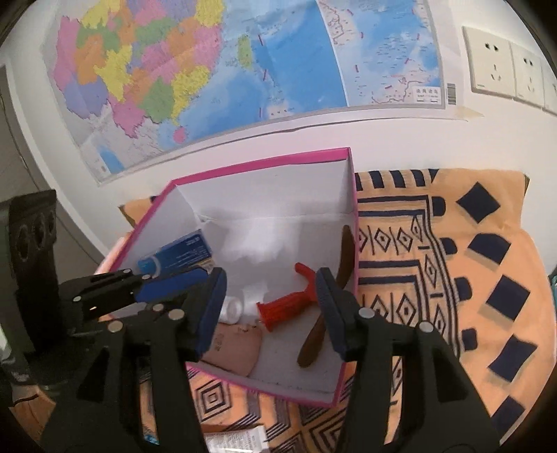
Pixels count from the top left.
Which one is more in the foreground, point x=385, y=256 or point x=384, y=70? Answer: Point x=384, y=70.
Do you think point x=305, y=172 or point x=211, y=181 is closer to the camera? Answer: Point x=305, y=172.
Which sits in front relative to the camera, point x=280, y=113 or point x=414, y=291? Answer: Point x=414, y=291.
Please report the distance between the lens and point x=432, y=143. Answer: 207 mm.
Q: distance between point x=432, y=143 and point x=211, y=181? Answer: 324 mm.
